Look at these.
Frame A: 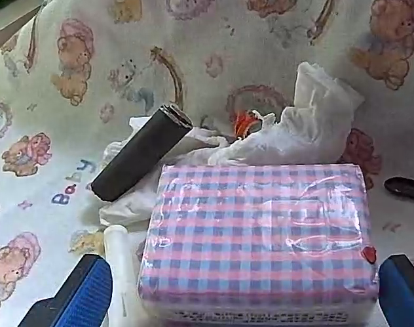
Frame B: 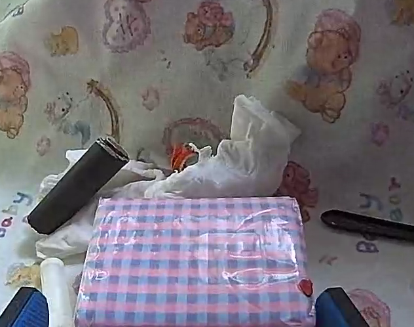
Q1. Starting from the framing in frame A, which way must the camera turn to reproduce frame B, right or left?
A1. Right.

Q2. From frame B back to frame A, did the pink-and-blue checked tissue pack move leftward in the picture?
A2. No.

